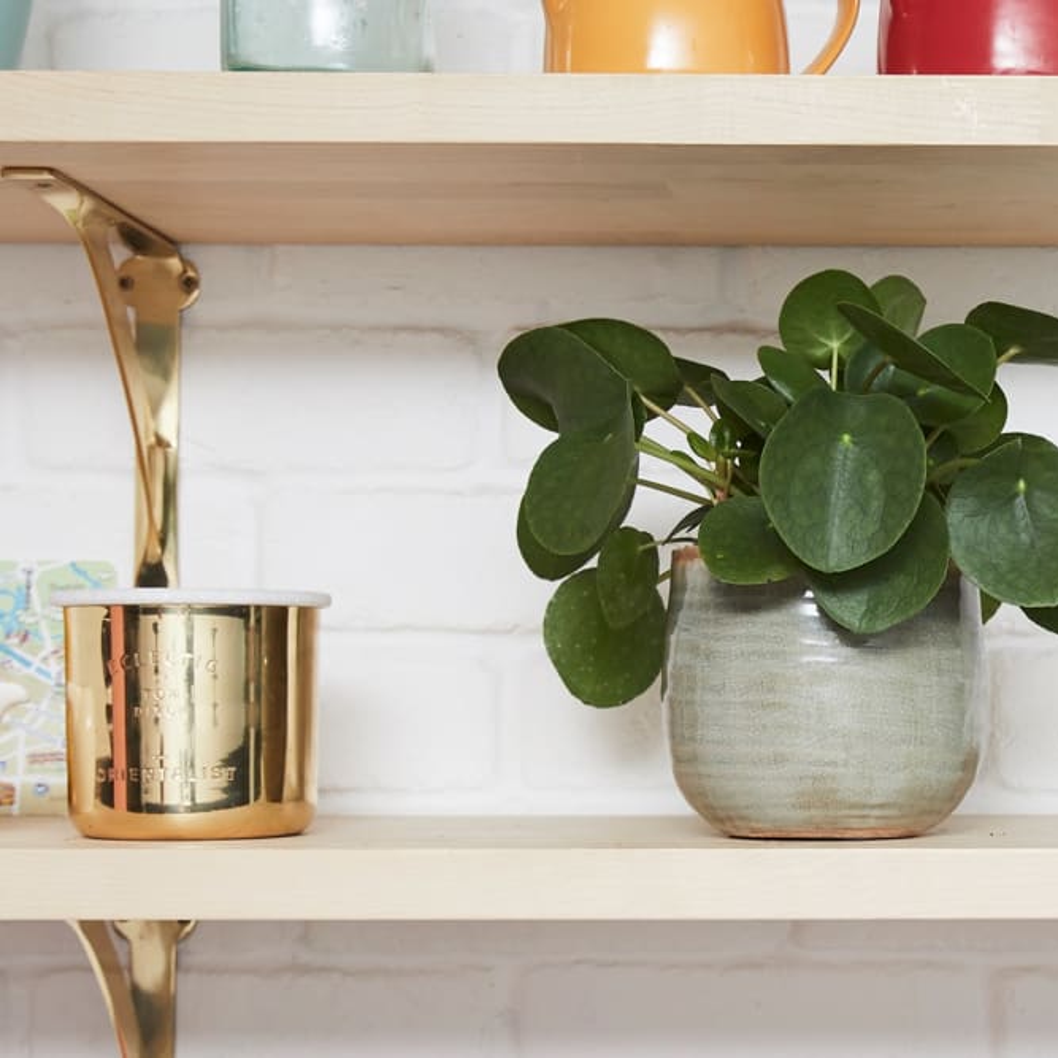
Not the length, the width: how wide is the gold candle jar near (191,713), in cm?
10.4 centimeters.

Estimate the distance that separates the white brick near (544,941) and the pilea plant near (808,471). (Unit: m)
0.359 meters.

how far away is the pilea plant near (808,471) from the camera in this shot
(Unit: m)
1.062 meters.

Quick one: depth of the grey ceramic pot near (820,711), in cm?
109.5 centimeters.

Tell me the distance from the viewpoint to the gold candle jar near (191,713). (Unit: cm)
112.8 centimeters.

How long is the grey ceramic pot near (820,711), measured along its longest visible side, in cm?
12.9 centimeters.

